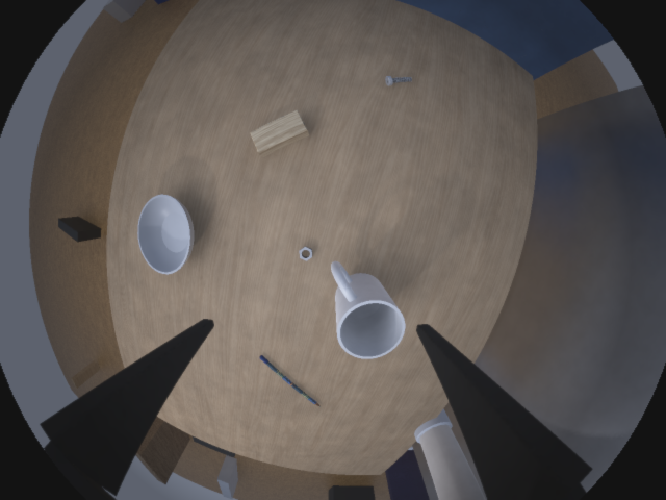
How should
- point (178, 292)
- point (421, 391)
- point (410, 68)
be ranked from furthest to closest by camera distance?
point (421, 391) > point (178, 292) > point (410, 68)

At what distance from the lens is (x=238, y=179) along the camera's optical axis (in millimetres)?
266

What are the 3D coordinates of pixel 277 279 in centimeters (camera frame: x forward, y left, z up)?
(28.9, 7.6, -4.0)

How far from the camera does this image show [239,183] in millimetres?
267

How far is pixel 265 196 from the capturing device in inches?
10.64

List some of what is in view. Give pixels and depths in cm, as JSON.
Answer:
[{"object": "bolt", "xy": [391, 81], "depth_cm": 23.1}, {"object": "bowl", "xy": [165, 233], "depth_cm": 27.2}, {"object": "block", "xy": [279, 133], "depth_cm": 23.6}, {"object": "mug", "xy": [367, 321], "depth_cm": 28.2}, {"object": "nut", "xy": [301, 253], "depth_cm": 27.4}, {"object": "pencil", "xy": [287, 380], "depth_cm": 31.2}]

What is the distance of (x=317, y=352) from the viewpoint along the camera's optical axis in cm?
30.8

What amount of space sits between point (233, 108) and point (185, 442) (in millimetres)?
2496

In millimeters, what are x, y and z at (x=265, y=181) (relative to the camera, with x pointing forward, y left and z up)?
(267, 88, 89)

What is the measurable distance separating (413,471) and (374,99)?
2138mm

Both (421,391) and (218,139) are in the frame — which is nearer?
(218,139)

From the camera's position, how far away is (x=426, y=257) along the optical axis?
28.6 cm

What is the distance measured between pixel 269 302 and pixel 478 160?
376 mm

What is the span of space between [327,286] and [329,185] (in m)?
0.133

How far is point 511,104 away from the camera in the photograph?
9.49 inches

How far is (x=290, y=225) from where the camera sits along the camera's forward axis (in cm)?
27.7

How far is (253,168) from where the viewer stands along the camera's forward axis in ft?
0.865

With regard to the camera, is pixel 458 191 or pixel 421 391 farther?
pixel 421 391
